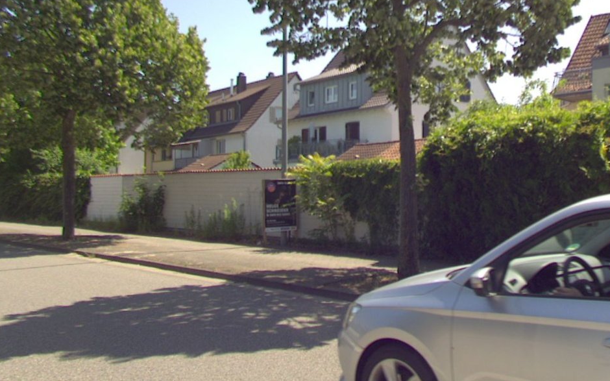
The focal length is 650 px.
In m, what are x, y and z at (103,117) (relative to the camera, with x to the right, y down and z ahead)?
(-4.81, -1.73, 16.32)

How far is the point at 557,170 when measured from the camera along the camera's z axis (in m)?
10.1

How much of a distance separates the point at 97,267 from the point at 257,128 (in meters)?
38.5

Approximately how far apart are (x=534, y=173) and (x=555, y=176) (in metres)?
0.61

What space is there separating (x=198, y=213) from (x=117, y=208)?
5722mm

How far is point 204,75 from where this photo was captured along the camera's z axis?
1853 centimetres

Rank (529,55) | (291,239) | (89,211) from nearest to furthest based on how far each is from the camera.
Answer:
(529,55) → (291,239) → (89,211)

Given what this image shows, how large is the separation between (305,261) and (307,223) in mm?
1020

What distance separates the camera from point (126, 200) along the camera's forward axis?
78.3ft

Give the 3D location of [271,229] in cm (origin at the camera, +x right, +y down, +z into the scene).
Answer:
(-76, 90, 1562)

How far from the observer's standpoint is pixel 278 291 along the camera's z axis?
10309mm

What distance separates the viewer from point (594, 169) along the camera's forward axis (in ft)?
30.7

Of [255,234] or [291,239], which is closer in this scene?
[291,239]

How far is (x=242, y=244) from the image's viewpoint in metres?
17.3

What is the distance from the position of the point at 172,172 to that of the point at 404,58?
56131 mm

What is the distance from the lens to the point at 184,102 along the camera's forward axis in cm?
1698

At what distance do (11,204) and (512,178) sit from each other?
27784 millimetres

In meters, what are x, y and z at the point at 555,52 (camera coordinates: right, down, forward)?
(3.45, -1.85, 8.55)

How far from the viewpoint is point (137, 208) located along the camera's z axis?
23007mm

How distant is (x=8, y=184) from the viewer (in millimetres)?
33002

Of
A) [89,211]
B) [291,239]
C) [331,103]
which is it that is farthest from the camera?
[331,103]

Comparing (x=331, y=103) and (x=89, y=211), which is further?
(x=331, y=103)

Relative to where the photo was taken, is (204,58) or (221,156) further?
(221,156)
